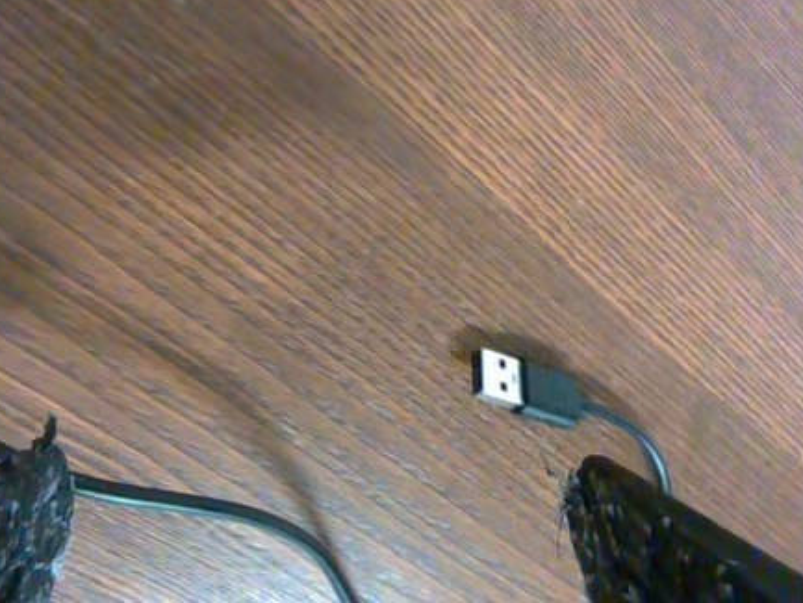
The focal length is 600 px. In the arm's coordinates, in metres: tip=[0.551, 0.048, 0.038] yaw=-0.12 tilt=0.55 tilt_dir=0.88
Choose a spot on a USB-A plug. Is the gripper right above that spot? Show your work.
USB-A plug: at (520, 386)
Spot straight below the gripper: (265, 415)
Error right in the image ≈ 0.064 m
Error up in the image ≈ 0.005 m
Image right, in the arm's axes = (cos(yaw), sin(yaw)) = (cos(-0.12), sin(-0.12)) = (0.993, -0.120)
Image up, in the arm's axes = (-sin(yaw), cos(yaw)) = (0.120, 0.993)
Move = error right * image right + error up * image up = 0.064 * (0.993, -0.120) + 0.005 * (0.120, 0.993) = (0.064, -0.003) m
New position = tip + move = (0.551, 0.048) + (0.064, -0.003) = (0.615, 0.045) m
Length of the move = sqrt(0.064^2 + (-0.003)^2) = 0.064 m
Lined up (within 0.02 m)? 0.064 >= 0.02, so no
